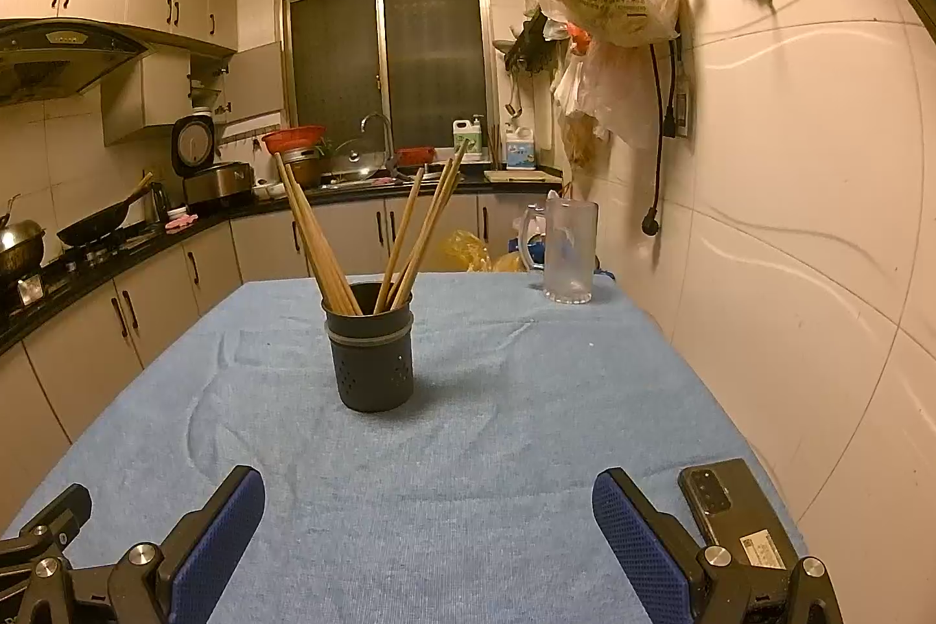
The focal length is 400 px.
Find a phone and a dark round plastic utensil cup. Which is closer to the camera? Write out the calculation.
Phone: pixel (732, 510), depth ≈ 21.1 cm
Dark round plastic utensil cup: pixel (369, 346), depth ≈ 33.1 cm
Compare the depths: 21.1 < 33.1
Closer: phone
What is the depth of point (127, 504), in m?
0.253
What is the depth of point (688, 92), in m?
0.447
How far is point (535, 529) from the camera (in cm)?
24.3
